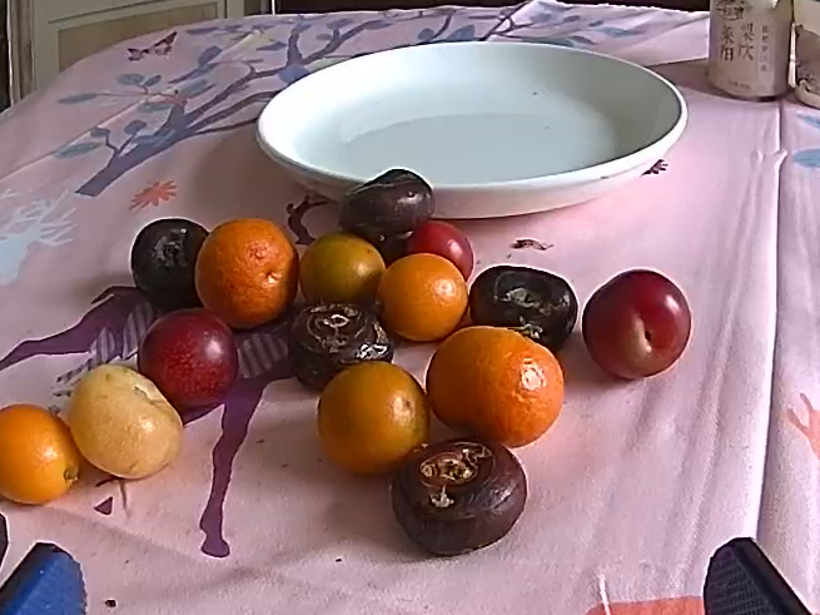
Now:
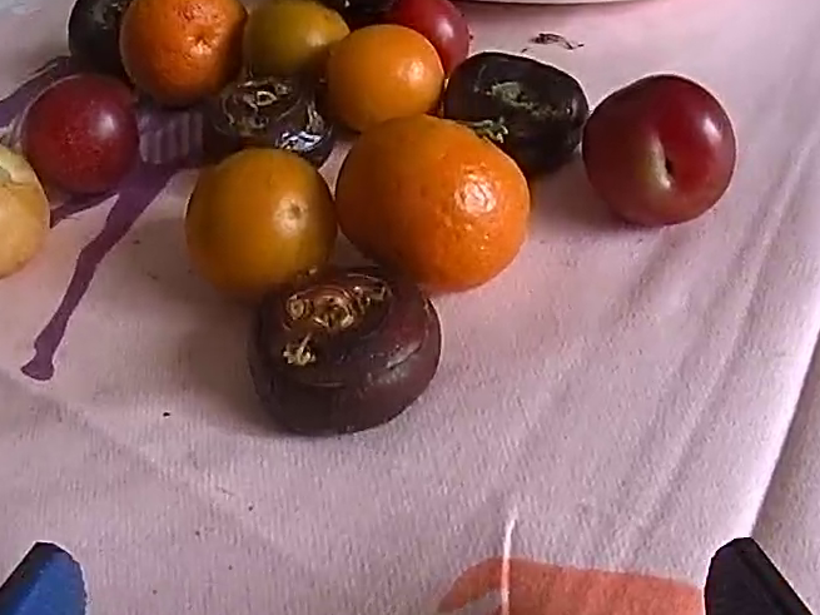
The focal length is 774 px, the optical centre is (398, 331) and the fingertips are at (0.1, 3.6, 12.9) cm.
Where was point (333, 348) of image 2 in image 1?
[462, 493]
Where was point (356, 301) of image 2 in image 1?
[467, 460]
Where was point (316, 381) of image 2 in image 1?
[457, 516]
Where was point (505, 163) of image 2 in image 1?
[545, 353]
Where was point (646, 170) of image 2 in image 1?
[633, 342]
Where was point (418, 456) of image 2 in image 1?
[528, 555]
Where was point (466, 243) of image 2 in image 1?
[533, 412]
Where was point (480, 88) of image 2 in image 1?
[498, 296]
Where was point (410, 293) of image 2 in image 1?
[500, 450]
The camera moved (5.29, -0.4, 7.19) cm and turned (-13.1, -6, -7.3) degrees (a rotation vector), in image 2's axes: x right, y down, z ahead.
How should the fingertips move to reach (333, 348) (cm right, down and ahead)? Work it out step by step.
Same point in image 1: (462, 493)
Lens distortion: small
Without the rotation = (462, 493) rotated by (13.1, 6, 7.3) degrees = (533, 327)
Shift in x = 533 - 333 = 200 px
Pixels from centre = 533 - 398 = 135 px
Depth = (focal length * move right - pixels from centre * move ahead) / shift = (774 * 5.29 - 135 * 7.19) / 200 = (4094.46 - 970.65) / 200 = 3123.81 / 200 = 15.6 cm
Right of the camera = (x - centre x) * depth / focal length = (333 - 398) * 15.6 / 774 = -1.3 cm
Down from the camera = (y - centre y) * depth / focal length = (348 - 331) * 15.6 / 774 = 0.3 cm
From the fingertips = (right, down, depth) - fingertips = (-1.3, 0.3, 15.6) - (0.1, 3.6, 12.9) = (-1.4, -3.3, 2.7) cm
Would closing now pinch that exact spot? no
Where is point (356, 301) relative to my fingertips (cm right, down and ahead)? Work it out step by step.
Same point in image 1: (467, 460)
Lens distortion: small
Without the rotation = (467, 460) rotated by (13.1, 6, 7.3) degrees = (543, 296)
Shift in x = 543 - 356 = 187 px
Pixels from centre = 543 - 398 = 145 px
Depth = (focal length * move right - pixels from centre * move ahead) / shift = (774 * 5.29 - 145 * 7.19) / 187 = (4094.46 - 1042.55) / 187 = 3051.91 / 187 = 16.3 cm
Right of the camera = (x - centre x) * depth / focal length = (356 - 398) * 16.3 / 774 = -0.9 cm
Down from the camera = (y - centre y) * depth / focal length = (301 - 331) * 16.3 / 774 = -0.6 cm
From the fingertips = (right, down, depth) - fingertips = (-0.9, -0.6, 16.3) - (0.1, 3.6, 12.9) = (-1.0, -4.2, 3.4) cm
Would closing now pinch that exact spot? no
